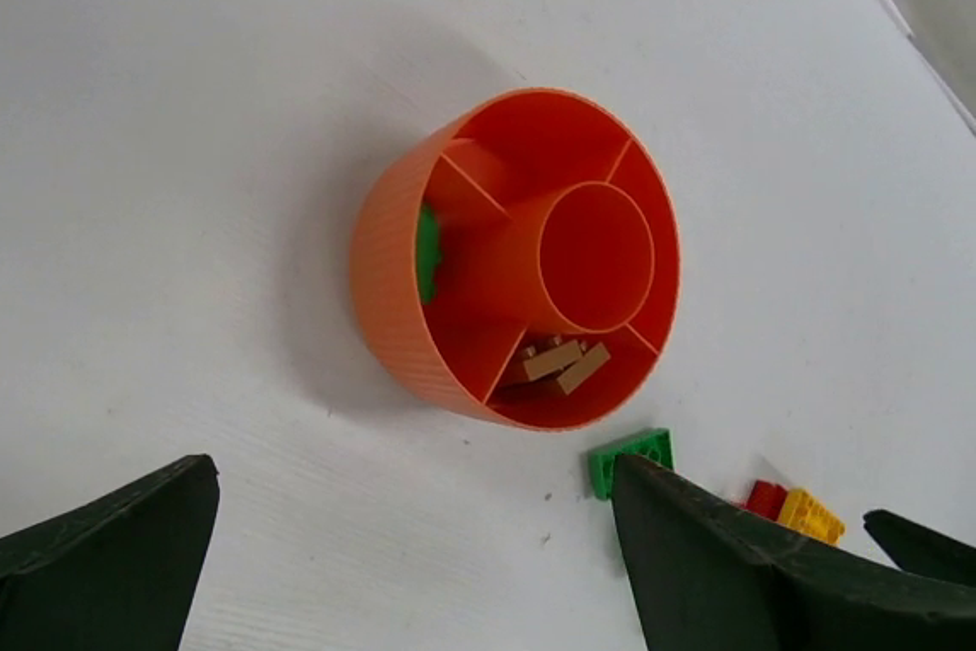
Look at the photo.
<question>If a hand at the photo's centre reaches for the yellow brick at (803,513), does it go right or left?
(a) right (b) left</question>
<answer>a</answer>
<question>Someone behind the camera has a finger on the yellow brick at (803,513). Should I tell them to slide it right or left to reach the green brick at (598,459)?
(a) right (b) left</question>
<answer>b</answer>
